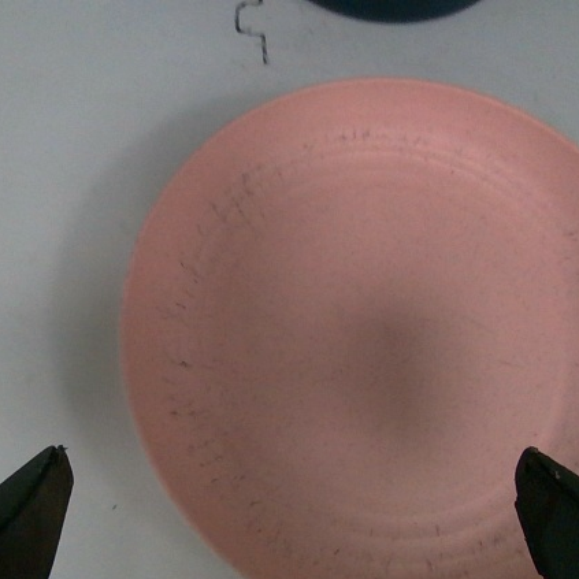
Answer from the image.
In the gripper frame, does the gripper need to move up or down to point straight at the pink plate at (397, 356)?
Down.
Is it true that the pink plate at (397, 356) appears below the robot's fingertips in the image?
No.
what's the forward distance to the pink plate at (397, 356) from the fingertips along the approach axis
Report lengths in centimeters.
About 11.8 cm.
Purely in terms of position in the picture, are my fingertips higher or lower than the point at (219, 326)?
Lower.
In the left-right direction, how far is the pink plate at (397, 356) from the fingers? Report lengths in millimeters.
61 mm right.
